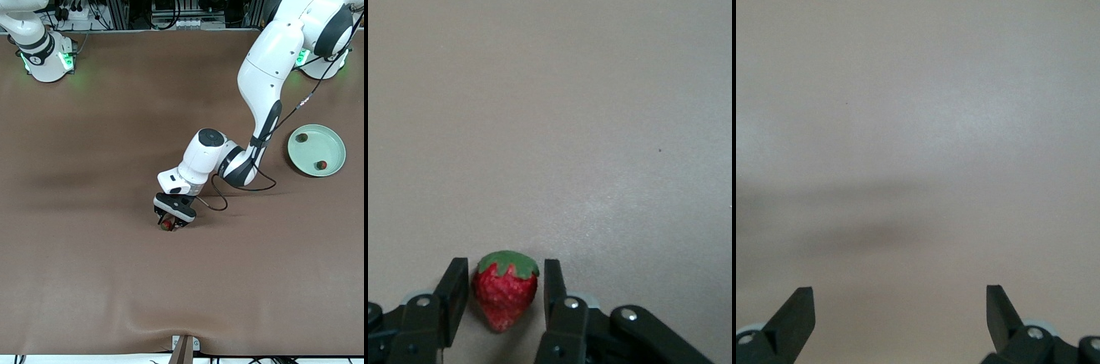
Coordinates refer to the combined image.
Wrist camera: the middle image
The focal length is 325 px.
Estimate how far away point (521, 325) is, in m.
0.160
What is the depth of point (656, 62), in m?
0.257
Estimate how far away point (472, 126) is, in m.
0.206
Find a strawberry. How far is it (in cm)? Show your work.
Location: (504, 287)
Edges: (490, 327), (515, 252)
Apparent size = √((515 - 490)² + (327 - 252)²) = 79 px
Physical size ≈ 3.6 cm
Distance from the camera = focal length · physical size / apparent size = 325 · 3.6 / 79 = 14.8 cm
